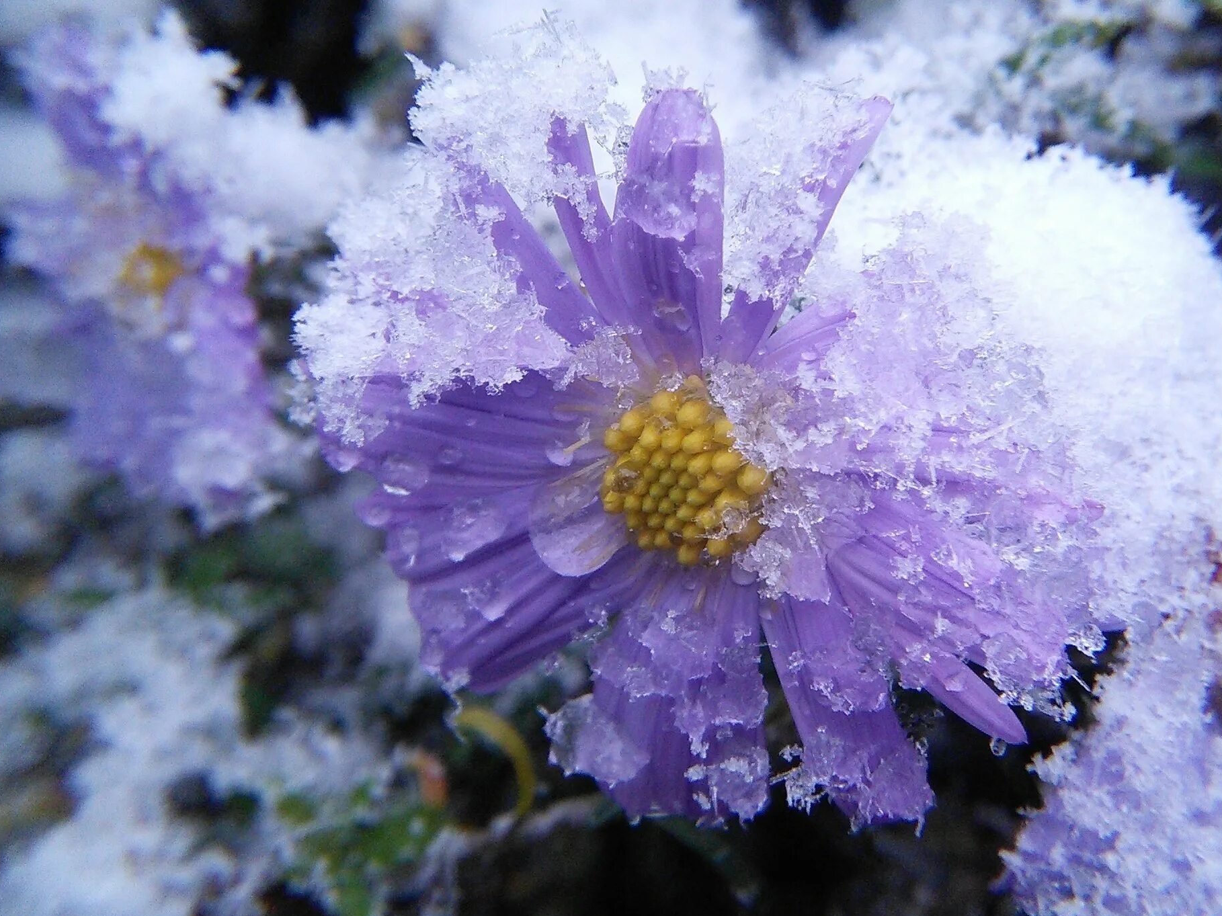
Could you estimate how far the flower petal at (671, 228) is from the camera?
A. 1.4 centimetres B. 2.5 centimetres C. 4.4 centimetres
C.
Could you estimate how far the frozen flower head at (683, 443) is from the camera?
A. 21.5 centimetres B. 10.4 centimetres C. 5.1 centimetres
C.
Could you estimate how far the yellow flower center at (683, 478) is from the camera?
A. 1.2 centimetres B. 5.1 centimetres C. 2.4 centimetres D. 0.6 centimetres
B.
Could you estimate how far the point at (1056, 88) is from the camera?
A. 6.7 centimetres B. 3.1 centimetres C. 14.6 centimetres
A.
Could you estimate how far the point at (1038, 505) is from the camera?
A. 8.7 centimetres B. 4.4 centimetres C. 2.2 centimetres
B.
Could you estimate how far the point at (694, 506) is from the camera?
A. 7.1 centimetres B. 9.9 centimetres C. 5.1 centimetres D. 13.9 centimetres
C.
what is distance of the point at (1104, 807) to the camera
A. 3.5 centimetres B. 5.0 centimetres
B.
